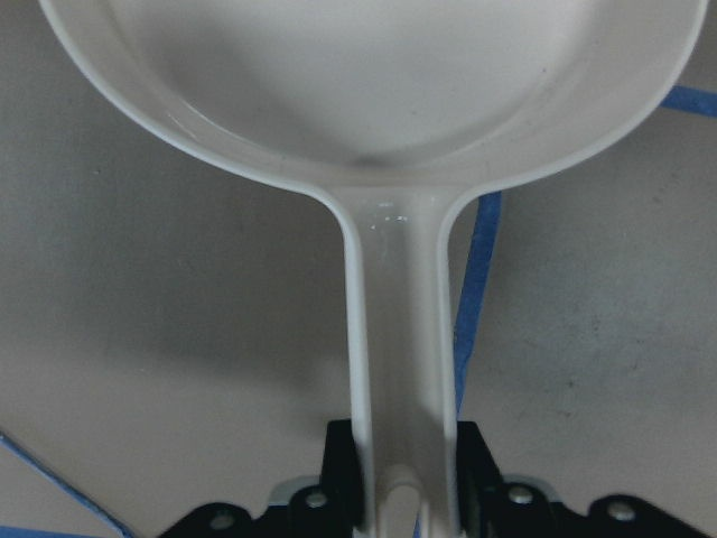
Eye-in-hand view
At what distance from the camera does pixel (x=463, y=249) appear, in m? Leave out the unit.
0.225
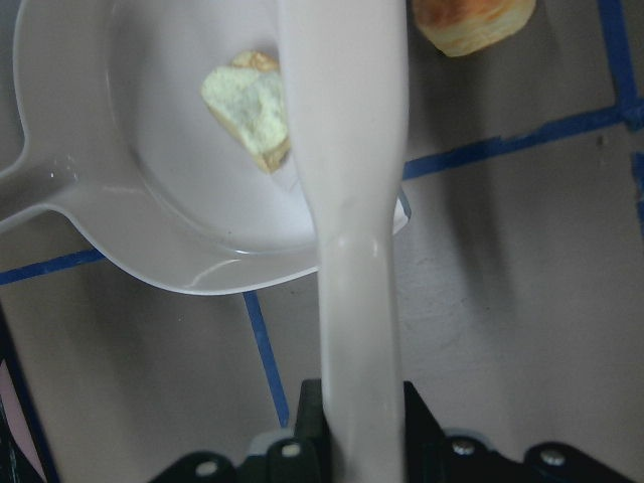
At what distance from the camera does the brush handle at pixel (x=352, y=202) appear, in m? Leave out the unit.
0.133
